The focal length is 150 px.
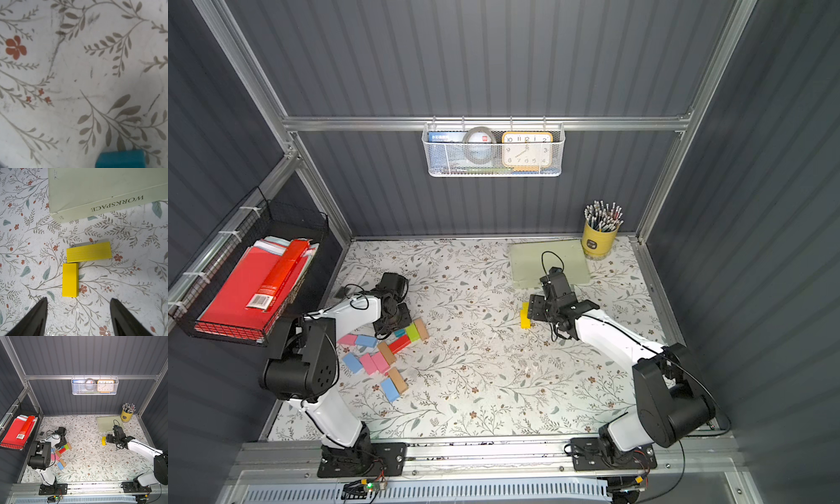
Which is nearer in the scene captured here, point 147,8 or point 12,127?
point 147,8

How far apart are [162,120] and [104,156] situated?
0.043 meters

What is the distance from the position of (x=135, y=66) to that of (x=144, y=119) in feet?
0.106

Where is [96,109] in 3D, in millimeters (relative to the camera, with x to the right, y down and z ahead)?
(9, 16, 98)

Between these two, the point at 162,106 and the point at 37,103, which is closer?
the point at 162,106

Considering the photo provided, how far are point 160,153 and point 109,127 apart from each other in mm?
37

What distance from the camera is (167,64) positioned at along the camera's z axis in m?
0.084

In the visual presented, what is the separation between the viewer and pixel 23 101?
114 mm

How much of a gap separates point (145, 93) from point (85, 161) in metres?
0.059

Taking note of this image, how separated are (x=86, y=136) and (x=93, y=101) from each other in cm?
2.3

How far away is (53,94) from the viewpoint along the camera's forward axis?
0.352 feet

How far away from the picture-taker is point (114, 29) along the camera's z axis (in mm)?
95

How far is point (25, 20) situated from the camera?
0.113 metres

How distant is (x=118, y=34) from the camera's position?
0.308 ft

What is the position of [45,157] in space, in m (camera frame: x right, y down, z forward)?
(-0.025, 0.048, 0.109)

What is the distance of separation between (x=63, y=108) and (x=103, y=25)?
0.185ft

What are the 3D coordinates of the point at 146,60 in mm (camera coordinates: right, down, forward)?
(39, -14, 88)

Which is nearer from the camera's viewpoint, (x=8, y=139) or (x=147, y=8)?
(x=147, y=8)

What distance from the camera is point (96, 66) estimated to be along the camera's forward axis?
0.322ft

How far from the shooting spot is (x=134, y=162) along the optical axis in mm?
75

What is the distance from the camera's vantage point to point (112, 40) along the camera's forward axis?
0.095 metres
